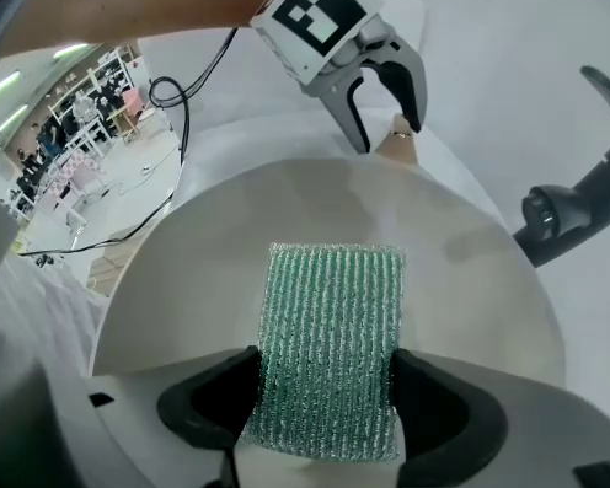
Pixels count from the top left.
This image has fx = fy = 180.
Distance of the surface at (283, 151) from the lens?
It's roughly 9.5 in from the lens.
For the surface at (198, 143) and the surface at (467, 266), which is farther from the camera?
It would be the surface at (198, 143).
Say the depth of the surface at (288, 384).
Somewhere near 2.9 in.
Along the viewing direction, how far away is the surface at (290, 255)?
Its depth is about 4.1 in.
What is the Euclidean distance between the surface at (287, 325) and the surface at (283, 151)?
Just about 8.9 in.
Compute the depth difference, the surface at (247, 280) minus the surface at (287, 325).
The surface at (247, 280) is farther by 2.8 in.
